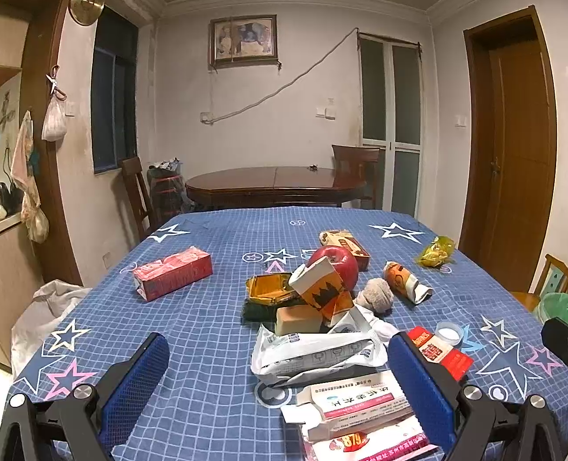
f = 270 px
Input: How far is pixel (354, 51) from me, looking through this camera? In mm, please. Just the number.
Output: 2075
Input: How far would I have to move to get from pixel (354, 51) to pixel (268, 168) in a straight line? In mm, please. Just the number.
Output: 1417
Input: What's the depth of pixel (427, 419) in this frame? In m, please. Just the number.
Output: 0.061
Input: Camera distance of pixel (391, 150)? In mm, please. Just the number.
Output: 2433
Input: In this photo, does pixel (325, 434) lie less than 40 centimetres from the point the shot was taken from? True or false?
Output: True
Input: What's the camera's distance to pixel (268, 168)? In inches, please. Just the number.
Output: 87.5
